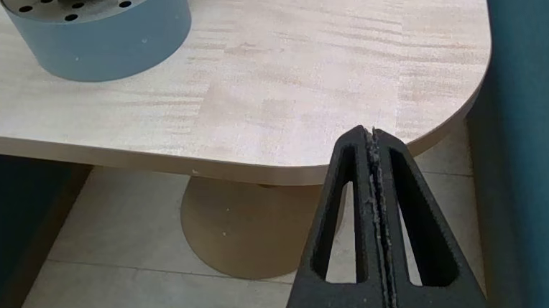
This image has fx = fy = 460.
Of the point at column 111, row 212 and the point at column 199, row 26, the camera is farther from the point at column 111, row 212.
Of the point at column 191, row 289 and the point at column 294, row 121, the one with the larger depth is the point at column 191, row 289.
The distance from the camera to the point at column 458, row 199 is 1051 millimeters.
Subtracting the depth of the point at column 269, row 72 from that of the point at column 58, row 301 gives 725 millimeters.
The distance of the point at column 458, row 199 from the point at column 111, row 212 is about 845 millimeters.
